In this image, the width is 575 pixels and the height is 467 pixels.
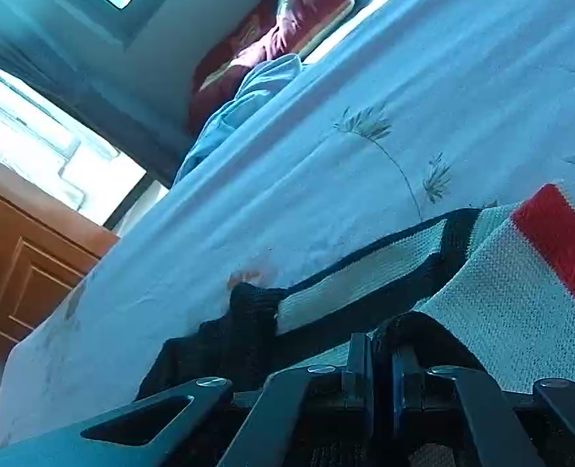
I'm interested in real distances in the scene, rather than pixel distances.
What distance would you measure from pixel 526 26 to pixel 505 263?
0.157 metres

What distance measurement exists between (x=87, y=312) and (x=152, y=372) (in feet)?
0.955

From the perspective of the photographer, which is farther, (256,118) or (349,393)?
(256,118)

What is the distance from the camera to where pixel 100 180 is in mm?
3809

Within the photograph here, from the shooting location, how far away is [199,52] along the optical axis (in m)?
1.849

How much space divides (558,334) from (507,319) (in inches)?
0.81

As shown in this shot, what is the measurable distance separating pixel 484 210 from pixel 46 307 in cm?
254.7

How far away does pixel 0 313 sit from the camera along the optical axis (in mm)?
2143

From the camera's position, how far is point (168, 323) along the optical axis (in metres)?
0.408

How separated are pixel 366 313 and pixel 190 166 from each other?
67.7cm

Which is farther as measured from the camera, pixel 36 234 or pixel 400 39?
pixel 36 234

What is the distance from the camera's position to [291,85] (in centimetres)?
46.5

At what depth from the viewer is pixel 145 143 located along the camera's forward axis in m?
1.970

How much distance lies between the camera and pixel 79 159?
3.843m

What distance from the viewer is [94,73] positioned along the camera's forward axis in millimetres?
1856

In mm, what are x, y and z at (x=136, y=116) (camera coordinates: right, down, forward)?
(-614, -454, 1916)

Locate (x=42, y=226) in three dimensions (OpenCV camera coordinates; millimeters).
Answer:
(-1353, -34, 2536)

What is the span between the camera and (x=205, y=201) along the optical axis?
46.7 centimetres

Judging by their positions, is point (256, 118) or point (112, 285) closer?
point (256, 118)

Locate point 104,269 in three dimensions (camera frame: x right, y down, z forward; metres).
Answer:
(-0.240, 0.046, 0.628)

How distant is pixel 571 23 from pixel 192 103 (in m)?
1.409

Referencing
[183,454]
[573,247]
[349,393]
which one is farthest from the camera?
[573,247]

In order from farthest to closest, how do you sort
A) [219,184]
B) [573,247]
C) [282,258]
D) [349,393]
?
[219,184]
[282,258]
[573,247]
[349,393]
